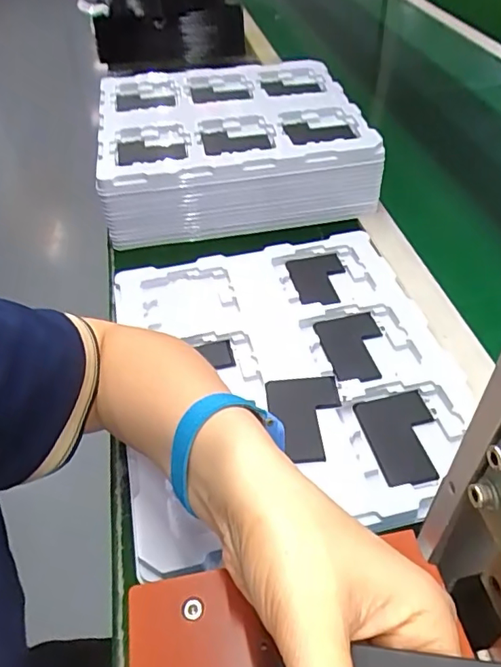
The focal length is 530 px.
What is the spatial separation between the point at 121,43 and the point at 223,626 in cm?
106.9

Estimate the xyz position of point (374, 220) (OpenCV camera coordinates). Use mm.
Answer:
(149, -136, 630)

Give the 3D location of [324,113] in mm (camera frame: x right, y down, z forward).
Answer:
(93, -275, 656)

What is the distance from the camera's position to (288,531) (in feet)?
0.602

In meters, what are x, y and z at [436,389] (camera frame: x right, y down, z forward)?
(0.155, 0.046, 0.436)

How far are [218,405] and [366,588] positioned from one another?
0.113 m

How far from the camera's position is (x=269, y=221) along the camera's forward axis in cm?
62.2

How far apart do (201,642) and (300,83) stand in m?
0.734

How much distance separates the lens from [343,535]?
0.189 metres

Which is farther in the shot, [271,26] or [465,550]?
[271,26]

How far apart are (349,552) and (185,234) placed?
0.487 metres

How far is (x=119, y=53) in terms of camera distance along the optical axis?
1.018 m

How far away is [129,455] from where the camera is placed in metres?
0.407

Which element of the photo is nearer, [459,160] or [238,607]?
[238,607]

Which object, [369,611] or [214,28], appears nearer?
[369,611]

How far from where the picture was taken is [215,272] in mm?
553

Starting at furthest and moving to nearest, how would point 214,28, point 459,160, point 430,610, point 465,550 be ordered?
1. point 214,28
2. point 459,160
3. point 465,550
4. point 430,610

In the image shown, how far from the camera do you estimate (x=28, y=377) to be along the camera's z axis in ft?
1.000

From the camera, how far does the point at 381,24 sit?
4.211ft

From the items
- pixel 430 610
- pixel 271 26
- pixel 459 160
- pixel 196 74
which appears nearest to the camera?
pixel 430 610

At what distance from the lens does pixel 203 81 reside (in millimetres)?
739

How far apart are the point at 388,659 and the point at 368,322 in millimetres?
358

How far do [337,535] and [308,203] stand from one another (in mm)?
487
